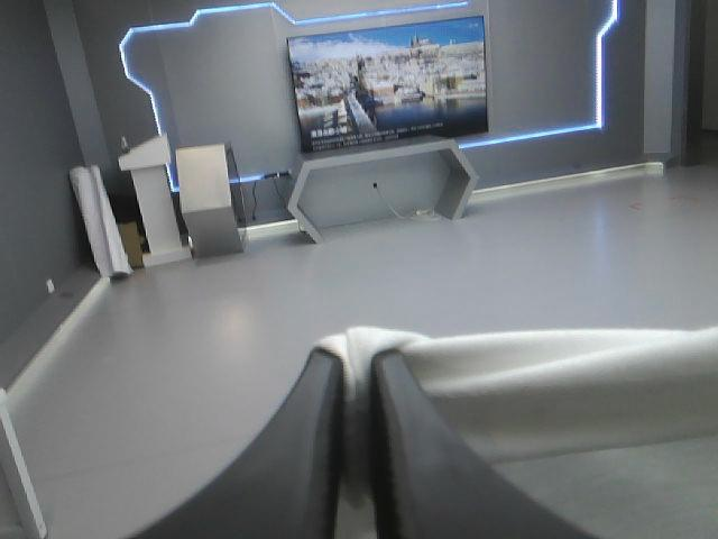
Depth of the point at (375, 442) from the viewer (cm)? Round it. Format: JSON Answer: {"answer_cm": 10}
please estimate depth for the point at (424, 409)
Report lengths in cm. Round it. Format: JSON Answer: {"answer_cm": 9}
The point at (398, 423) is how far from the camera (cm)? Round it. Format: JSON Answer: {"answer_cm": 9}
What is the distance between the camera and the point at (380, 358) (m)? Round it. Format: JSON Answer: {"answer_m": 0.11}
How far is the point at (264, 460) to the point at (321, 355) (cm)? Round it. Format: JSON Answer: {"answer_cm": 4}
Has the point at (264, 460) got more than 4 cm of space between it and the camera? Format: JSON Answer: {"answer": true}
